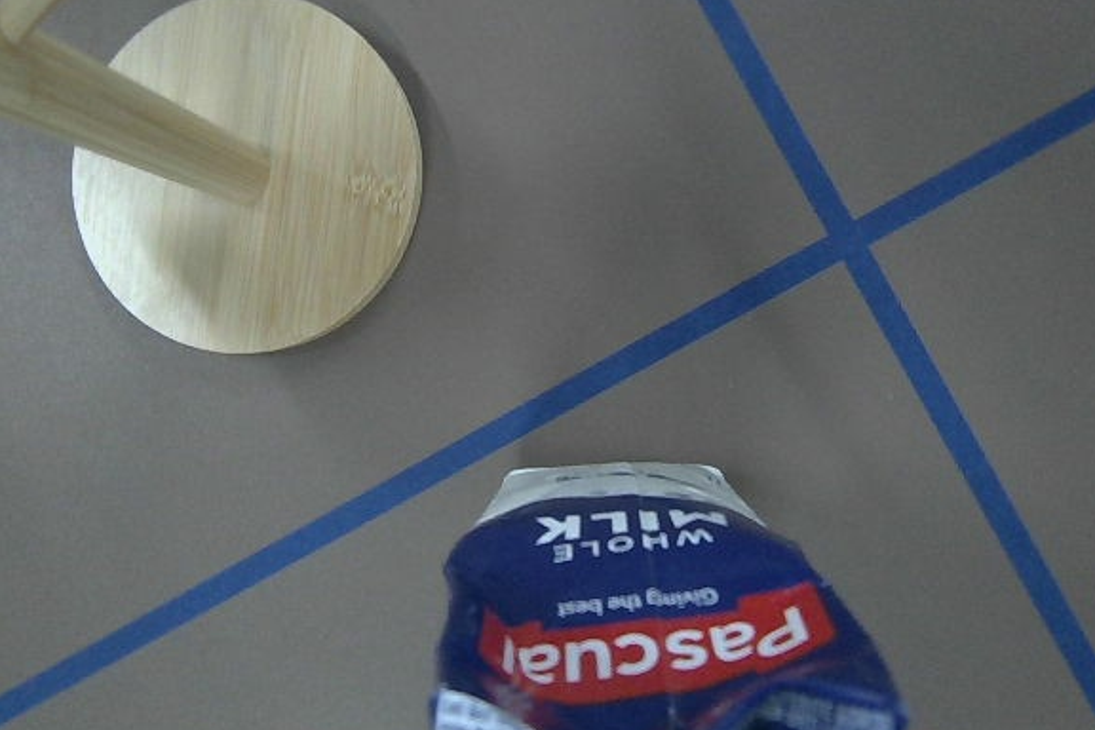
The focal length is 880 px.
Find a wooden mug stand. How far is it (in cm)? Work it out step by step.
Pixel: (246, 170)
Edge pixels: (78, 221), (330, 15)
Apparent span = √((330 - 78)² + (221 - 15)²) = 325 px
True span ≈ 11.8 cm
Depth = focal length × true span / apparent span = 880 × 11.8 / 325 = 32.0 cm
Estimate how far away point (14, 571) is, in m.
0.33
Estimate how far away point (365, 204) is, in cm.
31.1
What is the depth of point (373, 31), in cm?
32.4
